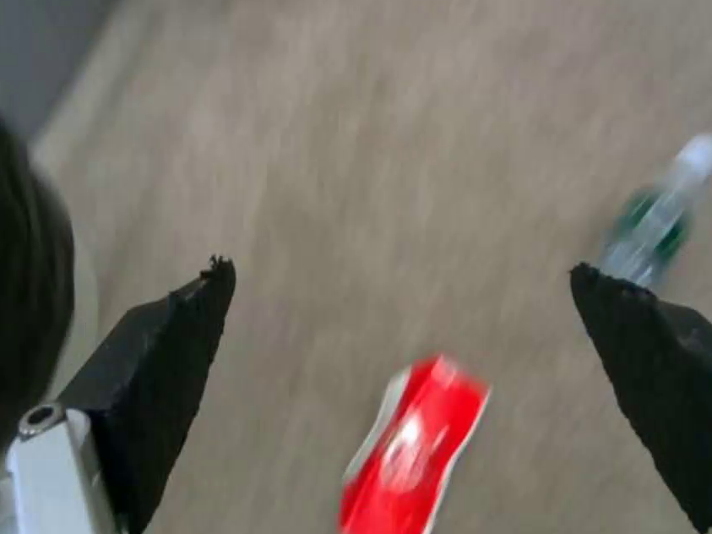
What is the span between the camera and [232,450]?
0.449 m

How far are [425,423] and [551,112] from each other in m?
0.367

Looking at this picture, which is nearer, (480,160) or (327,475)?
(327,475)

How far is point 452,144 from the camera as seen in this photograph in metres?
0.552

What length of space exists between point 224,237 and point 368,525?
346mm

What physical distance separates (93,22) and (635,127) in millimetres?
911

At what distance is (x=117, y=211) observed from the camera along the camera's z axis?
62.5 cm

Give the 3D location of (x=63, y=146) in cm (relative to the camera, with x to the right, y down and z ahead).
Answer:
(-49.2, -15.2, 70.8)

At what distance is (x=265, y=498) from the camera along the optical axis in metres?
0.424

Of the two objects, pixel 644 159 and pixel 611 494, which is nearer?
pixel 611 494

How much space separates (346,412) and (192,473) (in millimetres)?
176

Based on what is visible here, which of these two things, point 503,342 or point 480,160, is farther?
point 480,160

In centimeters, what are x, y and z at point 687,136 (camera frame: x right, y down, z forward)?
(40.7, -12.0, 48.9)

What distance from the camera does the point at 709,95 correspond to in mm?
505

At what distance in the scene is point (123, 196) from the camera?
0.635 metres

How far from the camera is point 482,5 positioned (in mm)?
647

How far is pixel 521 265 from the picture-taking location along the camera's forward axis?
18.37 inches
